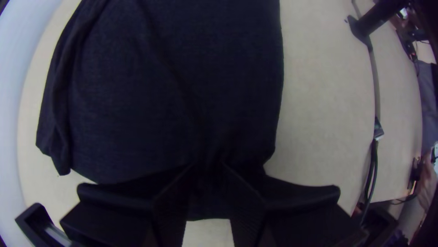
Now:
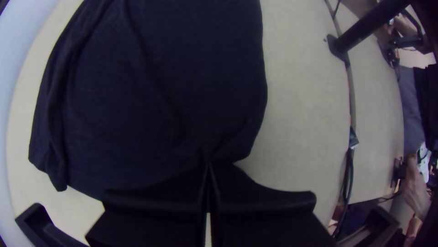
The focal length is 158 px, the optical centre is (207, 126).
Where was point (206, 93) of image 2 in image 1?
[219, 67]
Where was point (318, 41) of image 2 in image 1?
[339, 21]
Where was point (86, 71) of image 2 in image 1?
[92, 52]
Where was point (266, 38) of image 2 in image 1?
[284, 14]
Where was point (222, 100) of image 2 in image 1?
[237, 75]
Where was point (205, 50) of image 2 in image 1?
[218, 23]
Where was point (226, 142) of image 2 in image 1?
[241, 122]
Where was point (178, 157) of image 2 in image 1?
[184, 139]
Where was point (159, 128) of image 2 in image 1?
[165, 106]
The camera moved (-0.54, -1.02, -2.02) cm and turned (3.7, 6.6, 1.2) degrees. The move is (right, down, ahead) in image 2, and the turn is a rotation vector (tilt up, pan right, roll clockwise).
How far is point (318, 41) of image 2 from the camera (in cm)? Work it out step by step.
In image 1: (339, 21)
Lens distortion: too large to triangulate
Estimated depth ~ 17.6 cm
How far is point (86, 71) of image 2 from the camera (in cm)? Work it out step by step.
In image 1: (92, 52)
Lens distortion: too large to triangulate
Estimated depth ~ 15.7 cm
